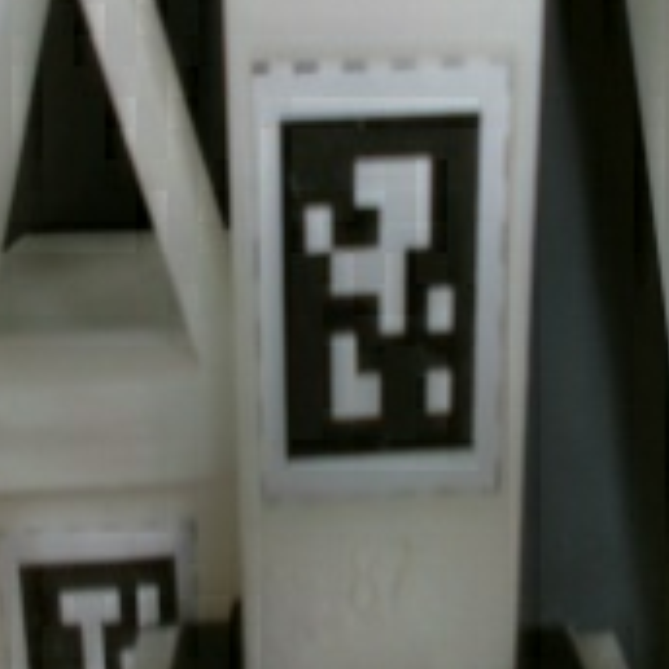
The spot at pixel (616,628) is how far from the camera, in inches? 7.8 in
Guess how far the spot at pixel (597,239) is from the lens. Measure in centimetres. 17.9 cm
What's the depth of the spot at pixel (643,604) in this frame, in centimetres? 19.8 cm
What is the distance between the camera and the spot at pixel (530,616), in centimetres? 19.7 cm
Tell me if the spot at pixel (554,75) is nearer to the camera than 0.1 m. nope
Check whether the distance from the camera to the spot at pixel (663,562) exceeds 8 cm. yep
